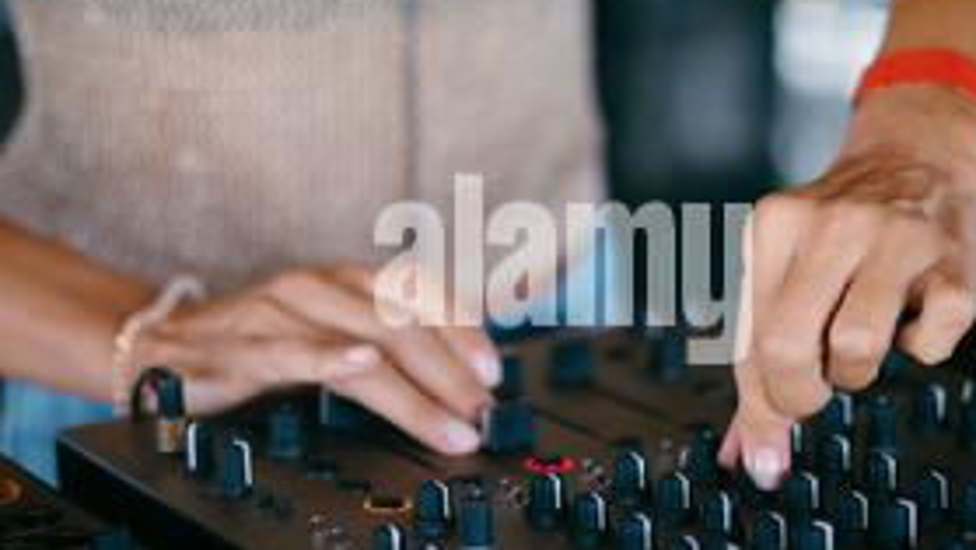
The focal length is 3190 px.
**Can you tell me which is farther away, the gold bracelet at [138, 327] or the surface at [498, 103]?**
the surface at [498, 103]

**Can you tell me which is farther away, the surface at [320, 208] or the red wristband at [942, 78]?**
the surface at [320, 208]

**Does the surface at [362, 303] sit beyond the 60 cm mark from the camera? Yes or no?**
yes

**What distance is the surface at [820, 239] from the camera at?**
roughly 108.9 cm

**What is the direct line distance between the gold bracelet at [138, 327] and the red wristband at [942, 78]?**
roughly 33.2 cm

